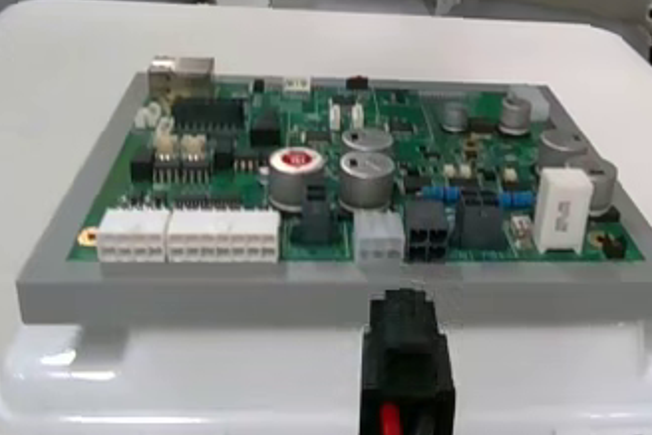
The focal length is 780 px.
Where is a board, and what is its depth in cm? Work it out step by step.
Position in the image: (350, 179)
Edges: (62, 194), (629, 194)
Size in pixels = 629 − 62 = 567 px
Actual size ≈ 19.6 cm
Depth = focal length × actual size / size in pixels = 780 × 19.6 / 567 = 27.0 cm
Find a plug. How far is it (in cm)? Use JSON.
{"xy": [410, 372], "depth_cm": 11.9}
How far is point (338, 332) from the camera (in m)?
0.238
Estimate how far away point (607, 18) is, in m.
1.992
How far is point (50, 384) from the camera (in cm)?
23.3
